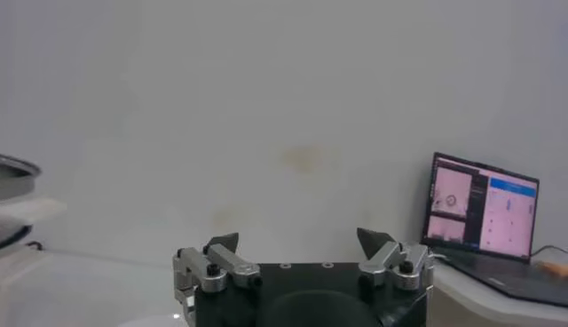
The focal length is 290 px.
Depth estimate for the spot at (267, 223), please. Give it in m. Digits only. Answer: 0.715
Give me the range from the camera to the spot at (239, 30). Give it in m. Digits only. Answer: 0.678
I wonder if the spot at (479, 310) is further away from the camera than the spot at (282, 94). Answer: No
